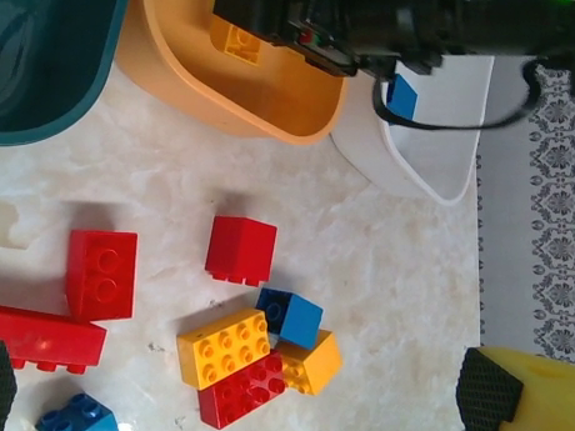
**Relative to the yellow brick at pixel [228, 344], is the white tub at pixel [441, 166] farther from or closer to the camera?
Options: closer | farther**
farther

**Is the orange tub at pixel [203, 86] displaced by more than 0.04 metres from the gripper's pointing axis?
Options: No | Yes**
No

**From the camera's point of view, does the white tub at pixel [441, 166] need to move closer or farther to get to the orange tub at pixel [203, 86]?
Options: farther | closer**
closer

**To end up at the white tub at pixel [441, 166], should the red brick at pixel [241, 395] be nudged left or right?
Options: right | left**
right

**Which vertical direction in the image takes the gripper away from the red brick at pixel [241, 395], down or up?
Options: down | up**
up

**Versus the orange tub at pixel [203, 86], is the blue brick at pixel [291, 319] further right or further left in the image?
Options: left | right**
right

